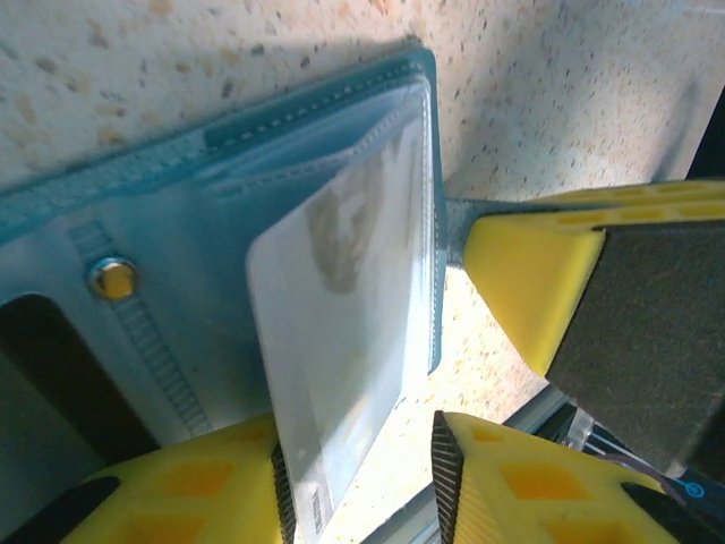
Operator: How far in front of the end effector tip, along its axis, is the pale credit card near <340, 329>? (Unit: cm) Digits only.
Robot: 0.5
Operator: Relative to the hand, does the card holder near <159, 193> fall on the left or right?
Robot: left
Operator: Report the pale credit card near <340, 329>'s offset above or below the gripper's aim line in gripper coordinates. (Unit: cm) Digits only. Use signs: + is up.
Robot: 2.3
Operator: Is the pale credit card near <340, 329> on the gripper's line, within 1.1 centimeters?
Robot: No.
